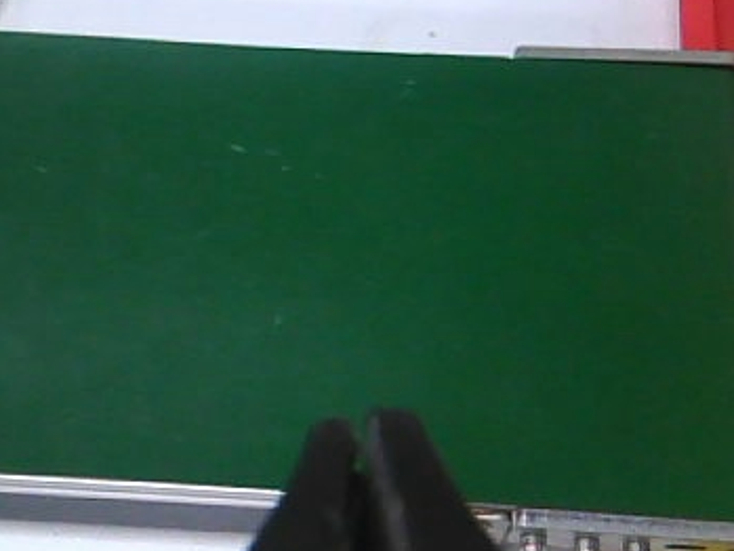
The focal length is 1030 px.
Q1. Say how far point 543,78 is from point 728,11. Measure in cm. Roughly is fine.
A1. 14 cm

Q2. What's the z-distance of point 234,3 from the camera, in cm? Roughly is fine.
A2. 44 cm

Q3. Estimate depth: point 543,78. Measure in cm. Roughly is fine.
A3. 34 cm

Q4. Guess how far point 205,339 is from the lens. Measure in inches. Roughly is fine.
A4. 12 in

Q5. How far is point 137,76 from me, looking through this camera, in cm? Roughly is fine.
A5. 34 cm

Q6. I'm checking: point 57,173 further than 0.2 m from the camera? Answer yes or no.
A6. yes

